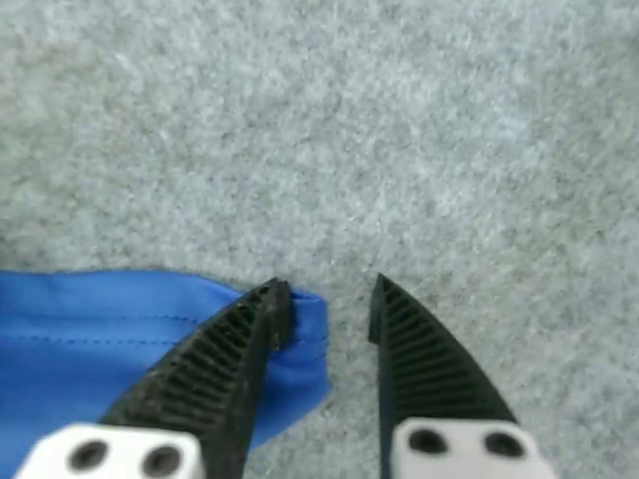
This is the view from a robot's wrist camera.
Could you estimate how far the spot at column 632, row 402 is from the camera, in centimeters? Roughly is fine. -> 14cm
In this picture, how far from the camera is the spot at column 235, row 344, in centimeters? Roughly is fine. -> 11cm
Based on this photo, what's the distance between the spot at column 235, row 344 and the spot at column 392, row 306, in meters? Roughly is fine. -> 0.04m
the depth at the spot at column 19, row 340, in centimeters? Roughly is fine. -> 12cm
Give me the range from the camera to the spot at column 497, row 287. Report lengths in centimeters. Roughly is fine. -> 13cm
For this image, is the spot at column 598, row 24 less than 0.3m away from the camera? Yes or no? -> yes
